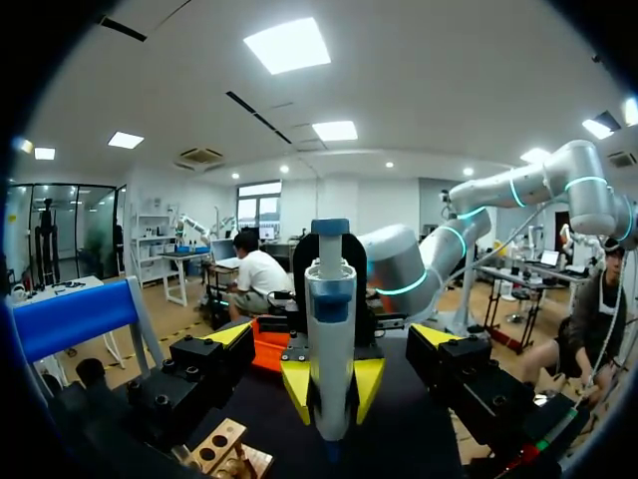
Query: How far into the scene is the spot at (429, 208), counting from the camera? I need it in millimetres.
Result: 4881 mm.
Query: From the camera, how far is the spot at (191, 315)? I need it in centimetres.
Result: 225.0 cm.
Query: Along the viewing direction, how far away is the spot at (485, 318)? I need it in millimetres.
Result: 1838 mm.
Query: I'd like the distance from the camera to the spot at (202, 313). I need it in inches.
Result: 93.5 in.
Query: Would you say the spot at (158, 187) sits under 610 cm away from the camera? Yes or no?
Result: Yes.
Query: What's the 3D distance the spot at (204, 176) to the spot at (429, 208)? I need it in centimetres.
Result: 577.0 cm.
